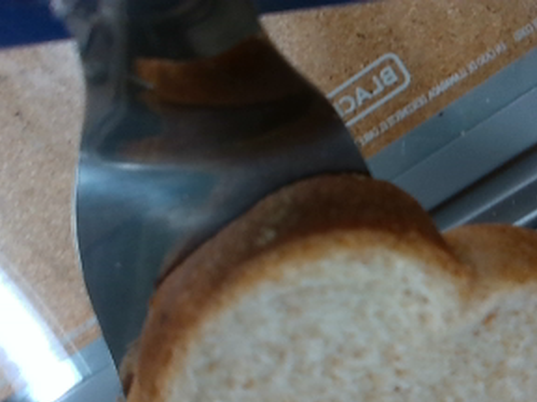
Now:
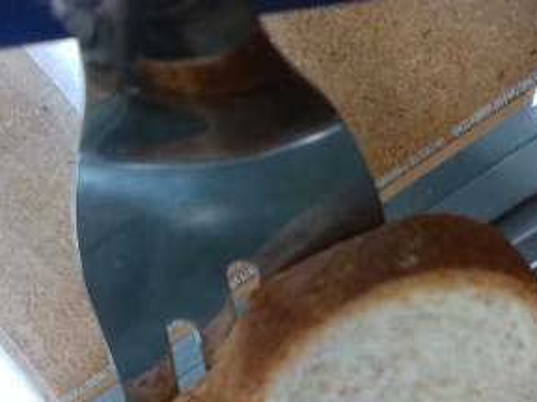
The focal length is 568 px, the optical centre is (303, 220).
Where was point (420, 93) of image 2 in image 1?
[472, 17]
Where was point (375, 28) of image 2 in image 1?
out of view
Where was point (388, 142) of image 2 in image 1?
[437, 69]
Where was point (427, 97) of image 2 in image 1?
[480, 21]
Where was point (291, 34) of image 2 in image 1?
out of view
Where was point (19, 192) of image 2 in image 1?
[61, 114]
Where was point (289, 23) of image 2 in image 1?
out of view
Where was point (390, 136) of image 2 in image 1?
[439, 63]
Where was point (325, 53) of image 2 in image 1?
out of view
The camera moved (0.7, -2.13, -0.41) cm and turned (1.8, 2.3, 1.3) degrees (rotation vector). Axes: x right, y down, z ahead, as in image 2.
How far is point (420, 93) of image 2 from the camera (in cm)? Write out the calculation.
In image 1: (472, 17)
Lens distortion: small
With the camera's turn undone = (472, 17) rotated by (-1.8, -2.3, -1.3) degrees = (441, 36)
Disparity in y = 36 − 93 = -57 px
Pixels from centre = 36 − 220 = -184 px
Depth = (focal length × move down − pixels from centre × move ahead) ÷ disparity = (568 × (-2.13) − (-184) × (-0.41)) ÷ (-57) = (-1209.84 − 75.44) ÷ (-57) = -1285.28 ÷ (-57) = 22.5 cm
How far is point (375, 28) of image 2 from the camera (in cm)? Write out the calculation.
In image 1: out of view, so can't triangulate
Depth by eye ≈ 21.8 cm
